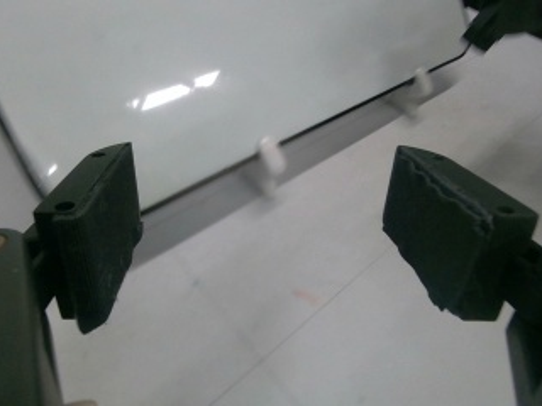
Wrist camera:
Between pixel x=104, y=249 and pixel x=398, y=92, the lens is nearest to pixel x=104, y=249.
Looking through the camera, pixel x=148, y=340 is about 16 cm away.
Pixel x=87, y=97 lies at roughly 16 cm from the camera.
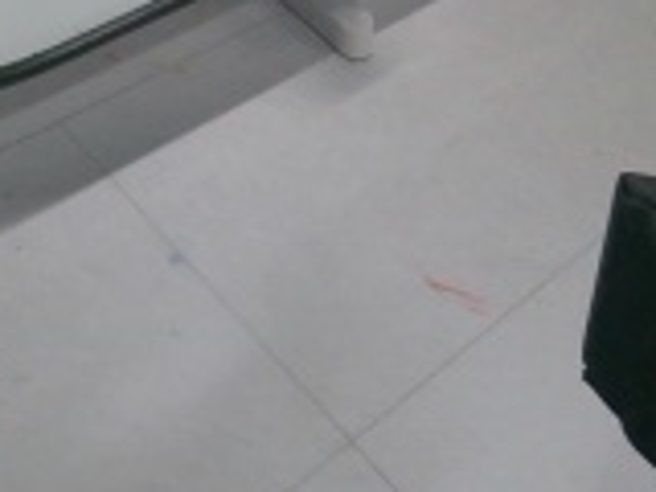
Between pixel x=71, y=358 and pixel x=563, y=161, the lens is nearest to pixel x=71, y=358.
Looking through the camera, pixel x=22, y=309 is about 16 cm away.
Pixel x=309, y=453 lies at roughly 16 cm from the camera.
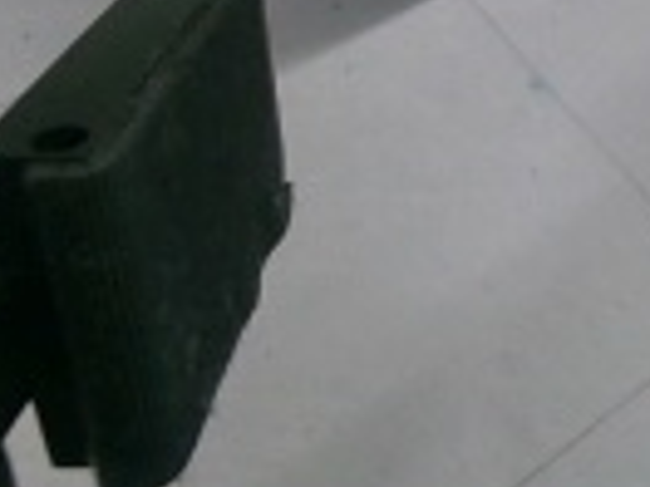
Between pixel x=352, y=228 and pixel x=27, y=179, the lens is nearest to pixel x=27, y=179.
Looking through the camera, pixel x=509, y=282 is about 16 cm away.
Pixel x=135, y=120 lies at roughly 8 cm from the camera.
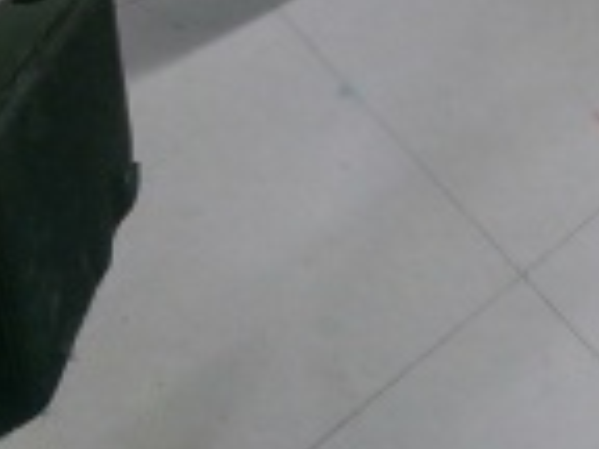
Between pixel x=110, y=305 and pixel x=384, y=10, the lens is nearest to pixel x=110, y=305.
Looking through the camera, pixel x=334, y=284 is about 16 cm away.
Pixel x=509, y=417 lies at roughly 15 cm from the camera.
